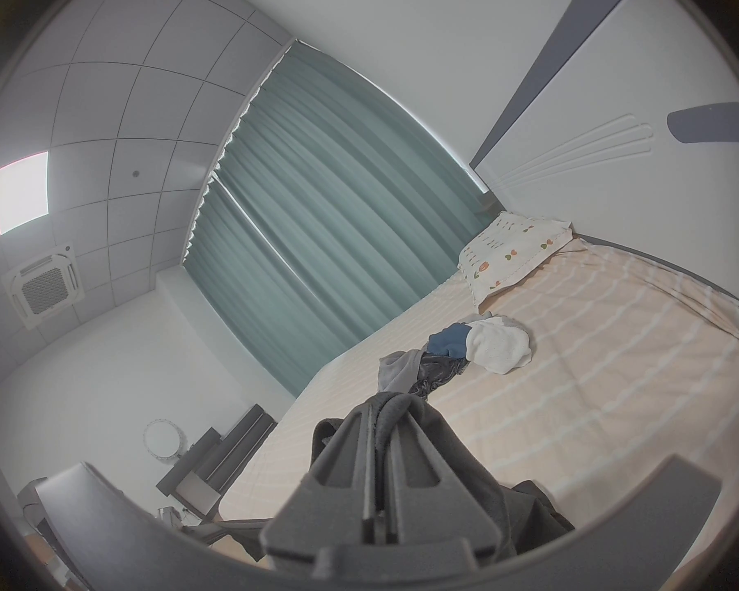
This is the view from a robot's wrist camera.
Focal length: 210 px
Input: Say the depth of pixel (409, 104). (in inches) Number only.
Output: 42.2
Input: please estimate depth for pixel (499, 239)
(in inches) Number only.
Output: 32.3
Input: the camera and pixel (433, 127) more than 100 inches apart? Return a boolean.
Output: False
